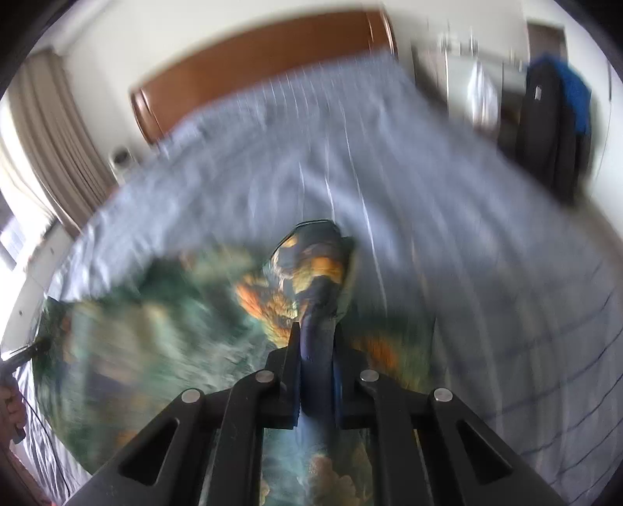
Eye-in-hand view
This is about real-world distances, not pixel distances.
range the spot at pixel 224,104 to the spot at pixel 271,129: 24.4 in.
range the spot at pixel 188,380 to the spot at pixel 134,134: 83.6 in.
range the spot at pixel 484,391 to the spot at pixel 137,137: 91.3 in.
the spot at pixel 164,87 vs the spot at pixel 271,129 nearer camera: The spot at pixel 271,129.
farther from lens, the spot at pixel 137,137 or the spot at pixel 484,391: The spot at pixel 137,137.
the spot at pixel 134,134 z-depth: 51.9 in.
